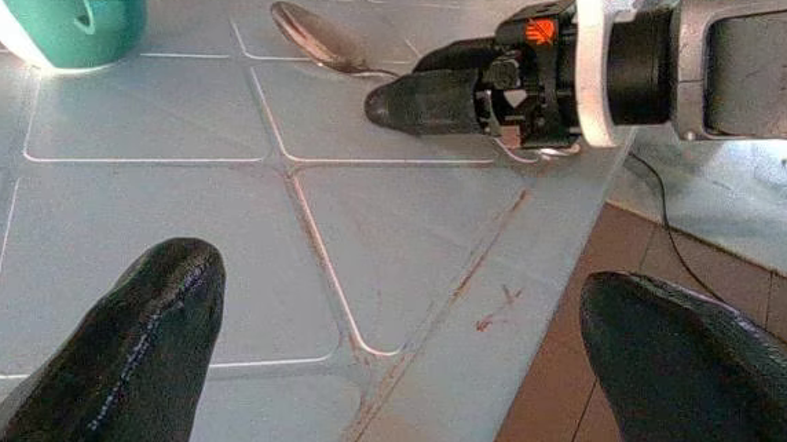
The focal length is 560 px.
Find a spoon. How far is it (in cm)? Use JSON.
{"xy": [335, 50], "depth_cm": 31.5}
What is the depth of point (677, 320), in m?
0.077
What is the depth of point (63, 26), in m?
0.264
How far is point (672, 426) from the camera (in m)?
0.076
